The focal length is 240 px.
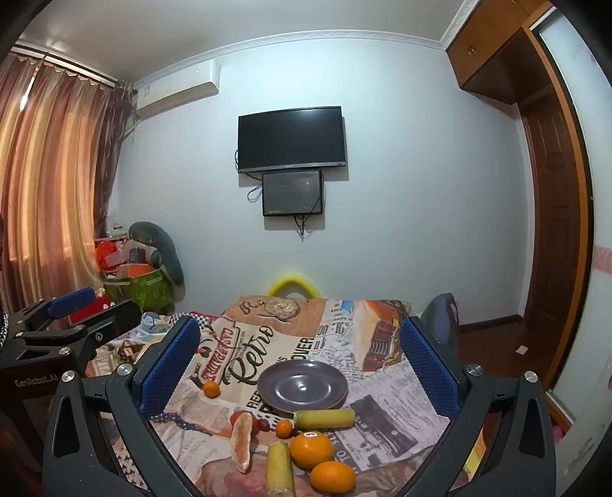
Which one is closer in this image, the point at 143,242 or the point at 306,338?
the point at 306,338

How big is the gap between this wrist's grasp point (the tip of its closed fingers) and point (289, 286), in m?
1.512

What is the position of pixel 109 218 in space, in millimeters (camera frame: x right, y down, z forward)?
(-1723, -321, 1626)

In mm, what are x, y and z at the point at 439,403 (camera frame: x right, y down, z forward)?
(55, 59, 66)

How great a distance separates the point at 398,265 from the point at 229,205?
1266 millimetres

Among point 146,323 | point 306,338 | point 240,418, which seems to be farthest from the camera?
point 146,323

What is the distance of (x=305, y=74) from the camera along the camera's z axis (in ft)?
4.633

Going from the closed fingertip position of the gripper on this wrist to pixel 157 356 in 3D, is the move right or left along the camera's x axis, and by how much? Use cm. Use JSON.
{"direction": "left", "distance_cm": 5.7}

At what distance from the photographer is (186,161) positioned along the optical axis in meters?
1.622

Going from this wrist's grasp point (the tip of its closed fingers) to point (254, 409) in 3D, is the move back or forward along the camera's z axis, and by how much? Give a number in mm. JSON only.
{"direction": "forward", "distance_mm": 262}

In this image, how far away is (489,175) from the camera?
1.339m

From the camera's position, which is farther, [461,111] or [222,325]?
[461,111]

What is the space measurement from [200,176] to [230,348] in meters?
1.426

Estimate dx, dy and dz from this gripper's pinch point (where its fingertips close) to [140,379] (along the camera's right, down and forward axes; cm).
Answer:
(-5.7, 0.8, -6.9)

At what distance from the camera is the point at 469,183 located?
4.527 ft

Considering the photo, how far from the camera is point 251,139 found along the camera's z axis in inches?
57.93

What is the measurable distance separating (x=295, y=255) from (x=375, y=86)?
1406 mm

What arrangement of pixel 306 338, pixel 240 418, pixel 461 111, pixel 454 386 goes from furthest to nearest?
pixel 461 111 → pixel 306 338 → pixel 240 418 → pixel 454 386

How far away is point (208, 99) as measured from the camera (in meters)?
1.527

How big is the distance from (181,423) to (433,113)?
2104 millimetres

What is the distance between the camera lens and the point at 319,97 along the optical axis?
56.48 inches

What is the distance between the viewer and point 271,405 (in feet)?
1.270

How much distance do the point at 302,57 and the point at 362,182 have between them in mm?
1135

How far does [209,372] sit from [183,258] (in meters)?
1.432

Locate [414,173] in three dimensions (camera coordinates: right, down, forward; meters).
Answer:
(0.800, -0.551, 1.434)

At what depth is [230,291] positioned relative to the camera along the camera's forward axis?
1.717m

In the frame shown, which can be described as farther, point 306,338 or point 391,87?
point 391,87
